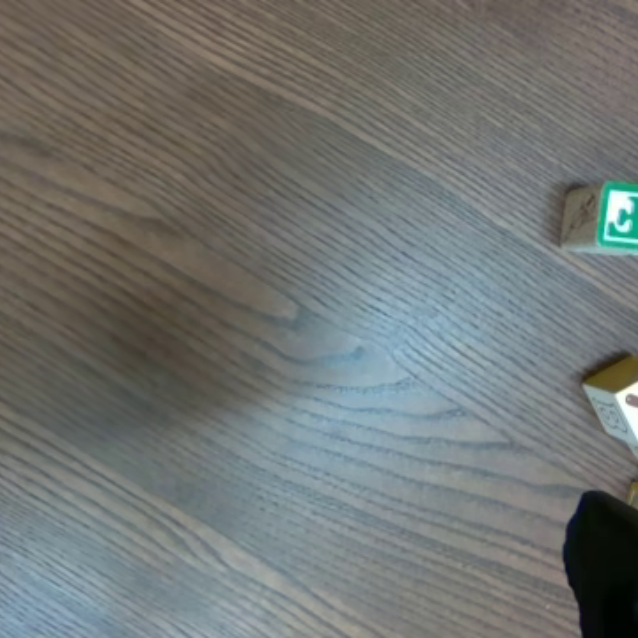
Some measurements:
<question>Is the gripper to the left of the letter cube at (637,396) in the image?</question>
<answer>Yes</answer>
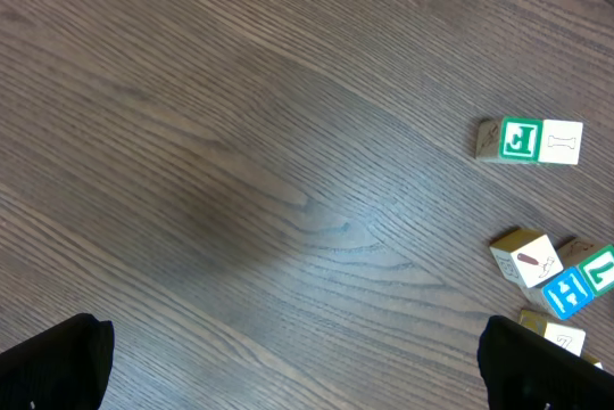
<question>Is the gripper to the left of the letter cube at (524,254) in the image?</question>
<answer>Yes</answer>
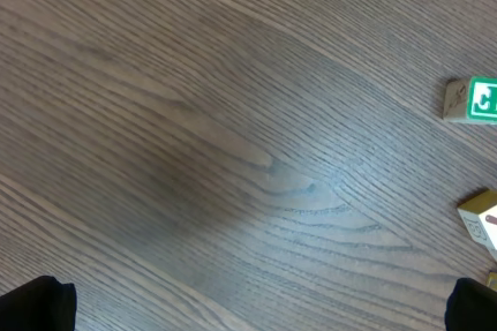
<question>Is the gripper to the left of the letter cube at (492,213) in the image?</question>
<answer>Yes</answer>
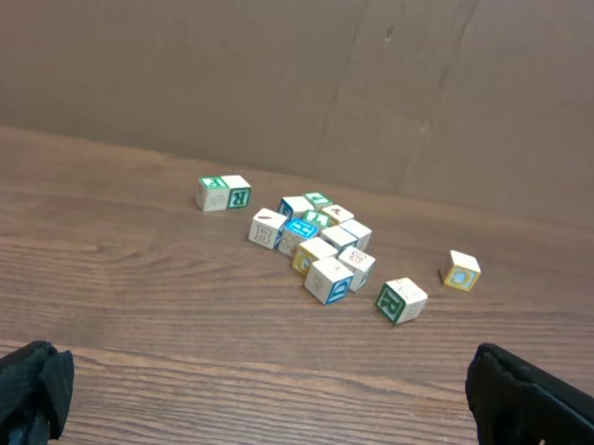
<question>Is the gripper to the left of the blue-lettered cube at (297,233) in the image?</question>
<answer>Yes</answer>
